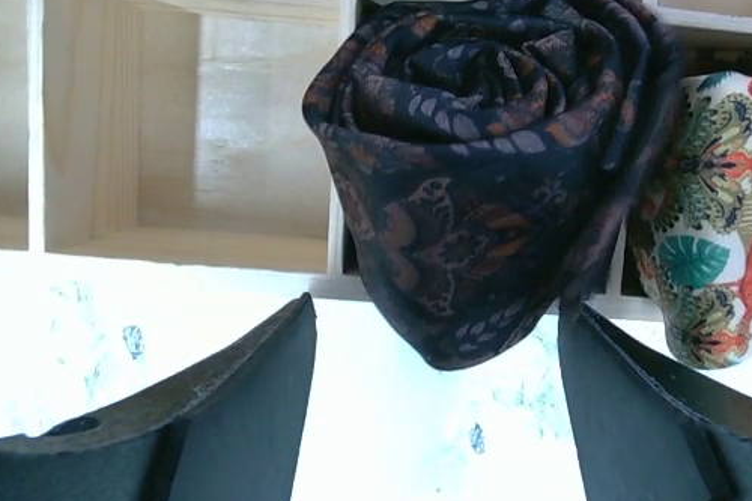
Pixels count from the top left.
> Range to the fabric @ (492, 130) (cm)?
Close to 11.3 centimeters.
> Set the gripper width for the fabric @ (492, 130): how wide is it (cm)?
I'd estimate 7.3 centimeters.
